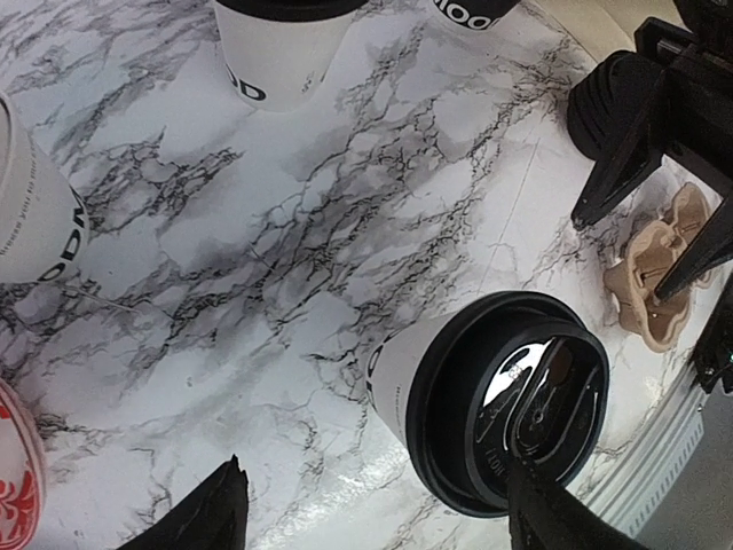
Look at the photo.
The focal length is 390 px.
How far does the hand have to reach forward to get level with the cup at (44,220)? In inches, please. 2.7 in
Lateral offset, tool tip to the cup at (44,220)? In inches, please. left 6.1 in
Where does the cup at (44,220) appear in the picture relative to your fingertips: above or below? above
